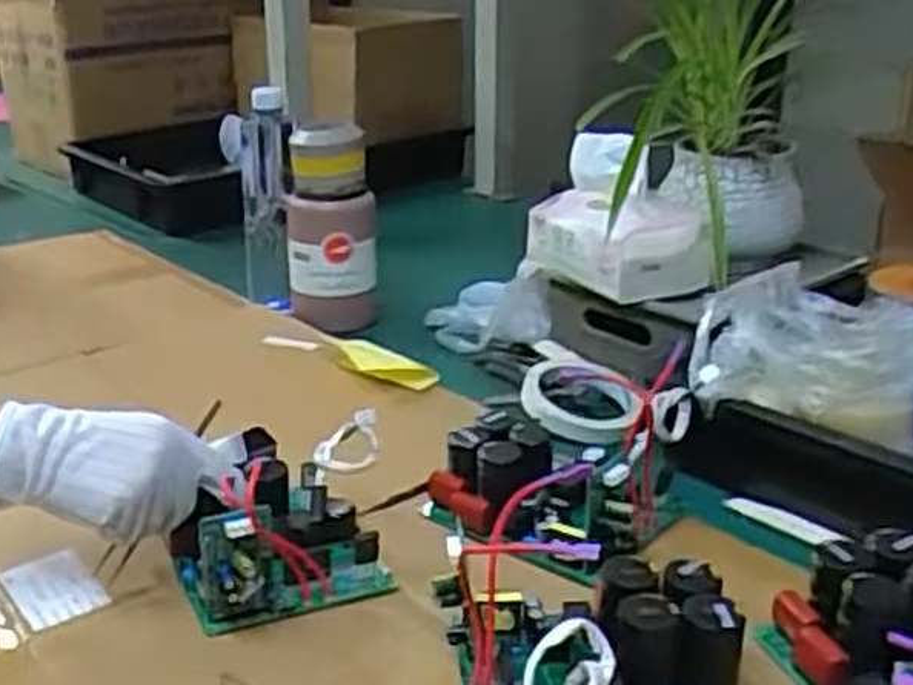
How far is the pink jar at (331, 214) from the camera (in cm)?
104.9
